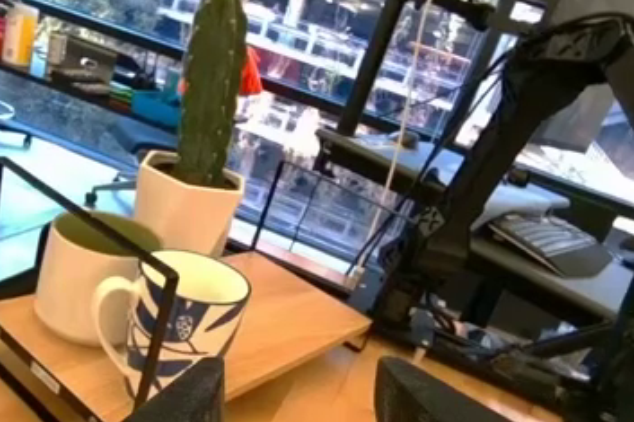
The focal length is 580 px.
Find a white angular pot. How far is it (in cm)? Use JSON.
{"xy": [185, 211], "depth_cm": 69.5}
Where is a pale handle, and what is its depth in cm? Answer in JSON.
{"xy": [117, 282], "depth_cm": 40.9}
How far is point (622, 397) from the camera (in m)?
0.430
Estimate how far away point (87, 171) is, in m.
3.435
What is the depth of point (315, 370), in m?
0.668
